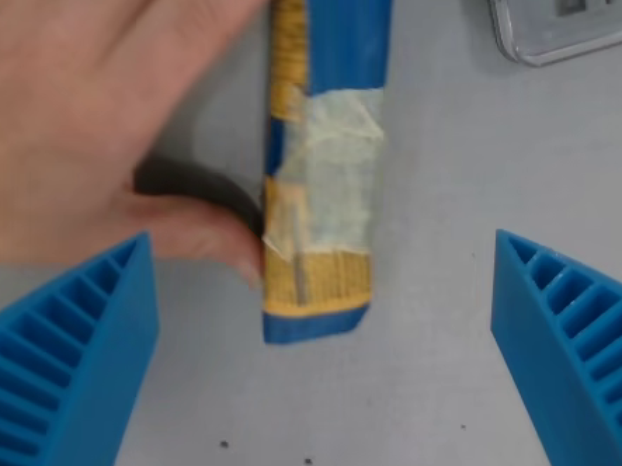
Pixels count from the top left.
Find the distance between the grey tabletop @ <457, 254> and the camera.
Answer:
31.8 cm
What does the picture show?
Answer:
A hand holds a blue and yellow taped object over a grey surface, between two blue gripper fingers, with part of a clear plastic item at the top right.
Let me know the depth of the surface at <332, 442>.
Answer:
35.2 cm
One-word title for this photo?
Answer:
Handover
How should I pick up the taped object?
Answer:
Grip it gently by its sides so the tape doesn't peel or tear.
